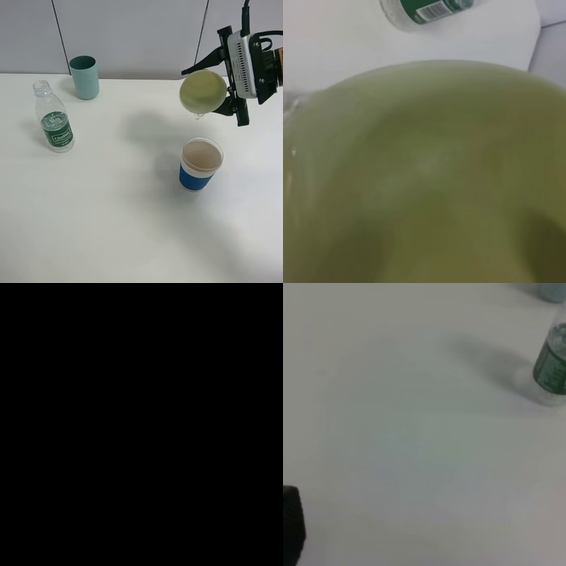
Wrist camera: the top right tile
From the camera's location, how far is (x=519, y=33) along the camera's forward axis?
0.74 m

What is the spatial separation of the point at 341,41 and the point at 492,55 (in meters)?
0.35

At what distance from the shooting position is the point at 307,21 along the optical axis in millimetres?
295

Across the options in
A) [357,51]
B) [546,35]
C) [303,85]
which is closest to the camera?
[303,85]

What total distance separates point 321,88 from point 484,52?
13.93 inches

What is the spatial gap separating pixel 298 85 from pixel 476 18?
0.37 m

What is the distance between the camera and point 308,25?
11.66 inches

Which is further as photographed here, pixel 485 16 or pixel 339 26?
pixel 485 16

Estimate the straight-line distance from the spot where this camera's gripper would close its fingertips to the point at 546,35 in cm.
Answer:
78.4

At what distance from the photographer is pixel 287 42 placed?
0.918ft

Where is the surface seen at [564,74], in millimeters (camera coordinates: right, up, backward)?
(267, 128, -679)

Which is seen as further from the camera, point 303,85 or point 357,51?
point 357,51

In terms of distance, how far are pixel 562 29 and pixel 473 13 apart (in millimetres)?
332

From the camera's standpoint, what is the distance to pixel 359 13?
0.35m

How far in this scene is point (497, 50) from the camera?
636mm

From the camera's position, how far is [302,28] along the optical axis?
0.29 meters

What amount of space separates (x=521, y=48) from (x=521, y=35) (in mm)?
27

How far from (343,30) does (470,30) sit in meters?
0.27

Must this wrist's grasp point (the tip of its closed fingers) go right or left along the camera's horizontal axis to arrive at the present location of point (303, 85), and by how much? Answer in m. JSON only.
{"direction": "left", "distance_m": 0.104}

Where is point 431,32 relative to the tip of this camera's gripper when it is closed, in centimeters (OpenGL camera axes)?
(0.3, 17.1, -33.8)

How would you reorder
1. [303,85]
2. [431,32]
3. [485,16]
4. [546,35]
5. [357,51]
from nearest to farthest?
1. [303,85]
2. [357,51]
3. [431,32]
4. [485,16]
5. [546,35]

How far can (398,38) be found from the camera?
0.40 metres

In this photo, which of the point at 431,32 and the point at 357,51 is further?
the point at 431,32

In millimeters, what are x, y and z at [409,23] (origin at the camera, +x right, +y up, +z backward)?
(-16, 125, -381)

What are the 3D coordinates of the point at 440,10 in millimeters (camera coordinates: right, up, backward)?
(15, 129, -351)

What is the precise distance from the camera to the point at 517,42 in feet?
2.37
